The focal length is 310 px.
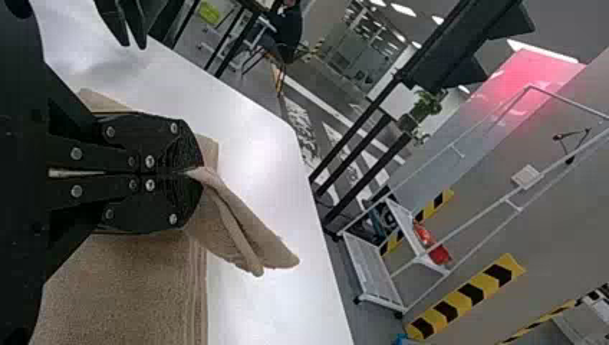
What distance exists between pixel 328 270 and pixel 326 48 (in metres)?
7.074

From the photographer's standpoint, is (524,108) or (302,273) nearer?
(302,273)

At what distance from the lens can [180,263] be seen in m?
0.287

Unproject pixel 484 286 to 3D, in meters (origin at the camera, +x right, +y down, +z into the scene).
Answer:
(1.006, 0.662, 1.772)

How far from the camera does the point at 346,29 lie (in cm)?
678.3

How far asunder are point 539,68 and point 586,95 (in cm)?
55.6

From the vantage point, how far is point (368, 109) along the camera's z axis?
2148 mm

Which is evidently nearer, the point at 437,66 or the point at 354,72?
the point at 437,66

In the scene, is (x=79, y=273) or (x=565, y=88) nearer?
(x=79, y=273)

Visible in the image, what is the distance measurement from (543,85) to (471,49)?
0.725 m

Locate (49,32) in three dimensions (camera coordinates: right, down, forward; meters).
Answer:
(-0.382, -0.204, 0.456)

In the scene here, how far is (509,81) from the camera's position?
235.5cm

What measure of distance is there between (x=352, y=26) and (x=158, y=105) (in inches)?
276.27

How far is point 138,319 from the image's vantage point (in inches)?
9.22

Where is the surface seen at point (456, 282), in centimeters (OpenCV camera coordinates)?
(90.1, 68.2, 190.0)

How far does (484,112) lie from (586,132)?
0.861 meters

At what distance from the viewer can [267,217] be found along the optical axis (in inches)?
18.31

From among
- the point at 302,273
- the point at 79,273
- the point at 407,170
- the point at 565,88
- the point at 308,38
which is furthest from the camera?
the point at 308,38

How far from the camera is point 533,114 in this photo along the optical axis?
6.501 ft

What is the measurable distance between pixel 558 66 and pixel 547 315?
1.701m

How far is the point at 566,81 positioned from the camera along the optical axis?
2038 millimetres

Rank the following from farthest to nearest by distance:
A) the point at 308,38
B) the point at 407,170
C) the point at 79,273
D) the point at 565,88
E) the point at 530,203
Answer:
the point at 308,38 → the point at 407,170 → the point at 565,88 → the point at 530,203 → the point at 79,273

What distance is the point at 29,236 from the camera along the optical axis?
0.310ft
